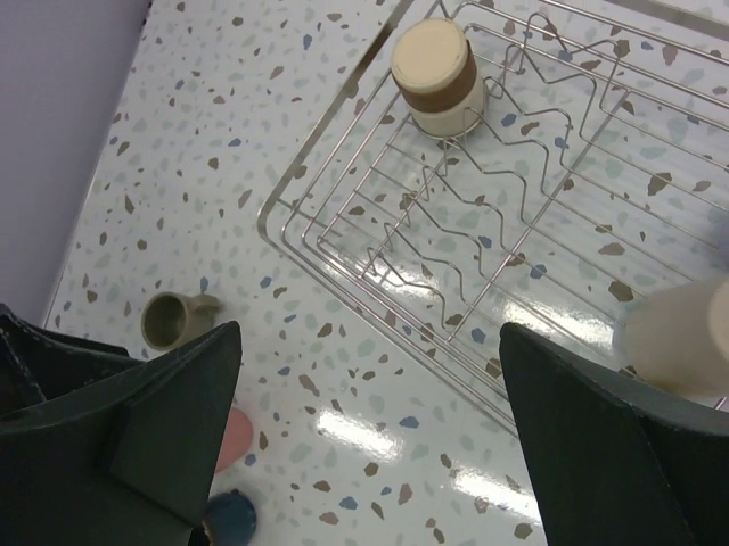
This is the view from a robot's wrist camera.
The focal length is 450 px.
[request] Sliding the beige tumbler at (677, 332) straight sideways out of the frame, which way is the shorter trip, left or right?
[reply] right
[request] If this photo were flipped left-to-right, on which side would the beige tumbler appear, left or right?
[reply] left
